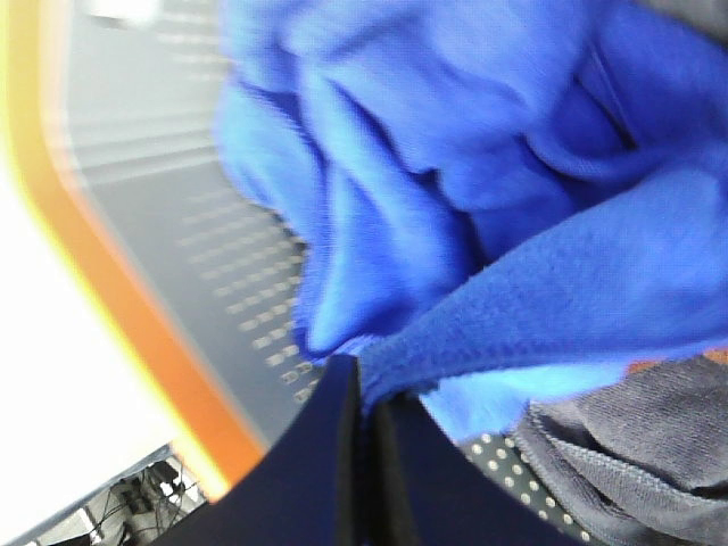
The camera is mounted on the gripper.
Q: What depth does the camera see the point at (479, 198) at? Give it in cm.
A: About 24.0 centimetres.
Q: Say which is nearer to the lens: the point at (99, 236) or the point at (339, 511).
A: The point at (339, 511).
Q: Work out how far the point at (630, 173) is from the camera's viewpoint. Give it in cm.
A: About 21.6 centimetres.
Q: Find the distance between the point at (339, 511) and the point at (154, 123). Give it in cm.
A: About 25.6 centimetres.
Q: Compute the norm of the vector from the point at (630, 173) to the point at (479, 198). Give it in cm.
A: About 5.8 centimetres.
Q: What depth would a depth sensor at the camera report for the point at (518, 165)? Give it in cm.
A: About 23.4 centimetres.
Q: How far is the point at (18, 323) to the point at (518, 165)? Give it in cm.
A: About 23.1 centimetres.
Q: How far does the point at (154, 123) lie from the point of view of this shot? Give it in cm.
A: About 28.1 centimetres.
